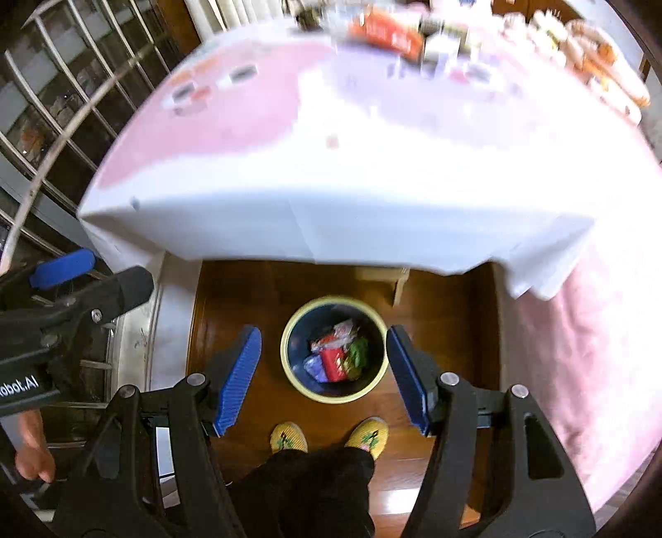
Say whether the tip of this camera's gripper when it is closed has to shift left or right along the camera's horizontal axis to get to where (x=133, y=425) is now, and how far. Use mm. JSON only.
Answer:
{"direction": "left", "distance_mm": 56}

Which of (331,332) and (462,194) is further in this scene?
(331,332)

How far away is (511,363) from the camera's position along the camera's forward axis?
386mm

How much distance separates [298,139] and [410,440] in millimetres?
813

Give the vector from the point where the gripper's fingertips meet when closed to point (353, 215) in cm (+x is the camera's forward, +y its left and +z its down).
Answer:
(6.8, -2.1, -7.1)

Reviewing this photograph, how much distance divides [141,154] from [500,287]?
2.310ft

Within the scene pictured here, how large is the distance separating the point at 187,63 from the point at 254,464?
1128 millimetres

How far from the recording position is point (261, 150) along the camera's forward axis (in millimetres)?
205

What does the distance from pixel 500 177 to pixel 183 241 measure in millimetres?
326

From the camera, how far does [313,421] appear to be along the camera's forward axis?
66.4 cm

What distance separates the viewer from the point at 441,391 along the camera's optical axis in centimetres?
6.9

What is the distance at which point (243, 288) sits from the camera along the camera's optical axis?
851mm

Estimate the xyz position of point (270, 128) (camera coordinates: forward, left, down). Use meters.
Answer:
(0.217, 0.052, -0.125)

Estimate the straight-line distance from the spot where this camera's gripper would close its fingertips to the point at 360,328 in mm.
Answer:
565

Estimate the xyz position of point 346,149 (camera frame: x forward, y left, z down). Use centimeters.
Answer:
(19.3, -1.7, -9.0)

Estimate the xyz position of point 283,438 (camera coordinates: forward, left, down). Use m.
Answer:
(0.605, 0.120, 0.515)

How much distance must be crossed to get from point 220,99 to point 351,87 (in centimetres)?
16.6

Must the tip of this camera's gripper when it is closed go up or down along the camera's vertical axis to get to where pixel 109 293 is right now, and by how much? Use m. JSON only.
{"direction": "up", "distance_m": 0.022}

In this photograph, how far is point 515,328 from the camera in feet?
1.254

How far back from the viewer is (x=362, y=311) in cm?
56.6

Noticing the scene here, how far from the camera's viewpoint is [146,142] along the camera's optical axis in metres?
0.255

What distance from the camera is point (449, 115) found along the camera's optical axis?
0.660 feet

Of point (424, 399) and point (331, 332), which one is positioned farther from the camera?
point (331, 332)

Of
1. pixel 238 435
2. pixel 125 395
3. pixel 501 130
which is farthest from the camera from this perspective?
pixel 238 435

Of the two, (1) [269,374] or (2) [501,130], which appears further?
(1) [269,374]

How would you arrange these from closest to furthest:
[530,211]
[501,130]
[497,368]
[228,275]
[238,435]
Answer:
[530,211]
[501,130]
[497,368]
[238,435]
[228,275]

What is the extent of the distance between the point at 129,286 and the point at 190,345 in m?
0.765
